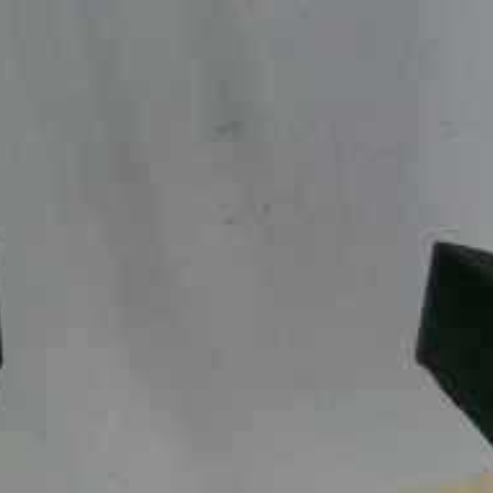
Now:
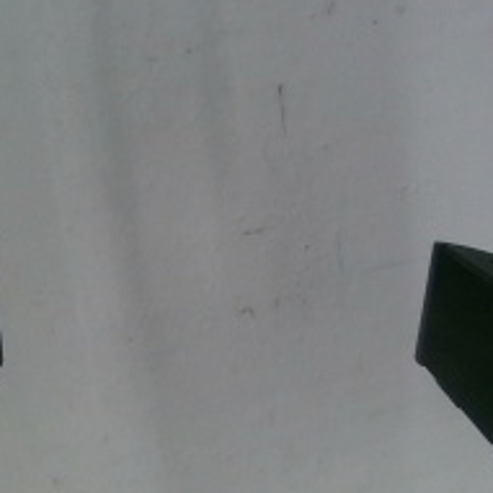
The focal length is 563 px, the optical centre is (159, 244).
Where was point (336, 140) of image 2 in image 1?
[316, 4]
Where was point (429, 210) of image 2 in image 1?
[437, 80]
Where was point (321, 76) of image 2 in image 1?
out of view
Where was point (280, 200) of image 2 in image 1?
[256, 84]
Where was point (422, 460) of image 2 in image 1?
hidden
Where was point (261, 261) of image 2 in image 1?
[243, 161]
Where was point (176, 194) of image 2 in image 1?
[133, 90]
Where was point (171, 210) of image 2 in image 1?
[130, 110]
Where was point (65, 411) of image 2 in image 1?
[41, 355]
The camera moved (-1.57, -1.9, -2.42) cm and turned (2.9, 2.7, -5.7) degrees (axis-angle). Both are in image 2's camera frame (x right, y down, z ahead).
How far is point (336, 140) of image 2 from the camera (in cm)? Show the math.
Match in image 1: (316, 4)
Lens distortion: small
With the camera's turn undone = (316, 4) rotated by (-2.9, -2.7, 5.7) degrees = (306, 55)
Disparity in y = 55 - 140 = -85 px
Pixels from centre = 55 - 244 = -189 px
Depth = (focal length · move down - pixels from centre · move ahead) / disparity = (563 · (-1.9) - (-189) · (-2.42)) / (-85) = (-1069.7 - 457.38) / (-85) = -1527.08 / (-85) = 18.0 cm
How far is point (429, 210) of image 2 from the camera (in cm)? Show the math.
Match in image 1: (437, 80)
Lens distortion: small
With the camera's turn undone = (437, 80) rotated by (-2.9, -2.7, 5.7) degrees = (415, 140)
Disparity in y = 140 - 210 = -70 px
Pixels from centre = 140 - 244 = -104 px
Depth = (focal length · move down - pixels from centre · move ahead) / disparity = (563 · (-1.9) - (-104) · (-2.42)) / (-70) = (-1069.7 - 251.68) / (-70) = -1321.38 / (-70) = 18.9 cm
